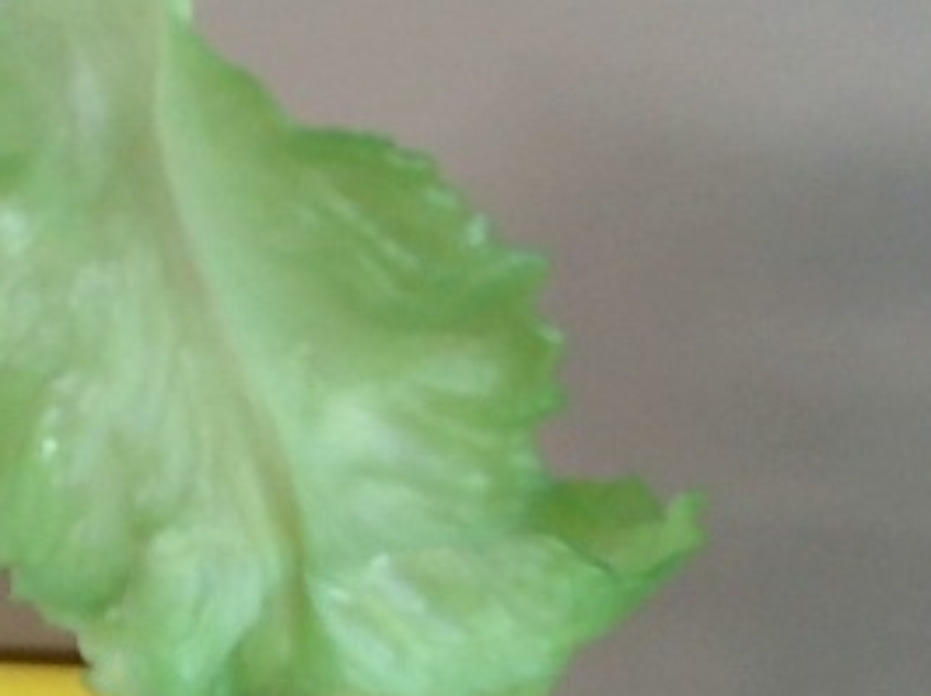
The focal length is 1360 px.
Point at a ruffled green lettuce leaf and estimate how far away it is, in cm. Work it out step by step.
Position in the image: (190, 351)
Opposite edges: (35, 604), (423, 157)
Apparent size = √((423 − 35)² + (604 − 157)²) = 592 px
Real size ≈ 6.7 cm
Distance = focal length × real size / apparent size = 1360 × 6.7 / 592 = 15.4 cm
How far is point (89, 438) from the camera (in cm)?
14.8
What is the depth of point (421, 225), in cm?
14.8
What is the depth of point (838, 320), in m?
0.29
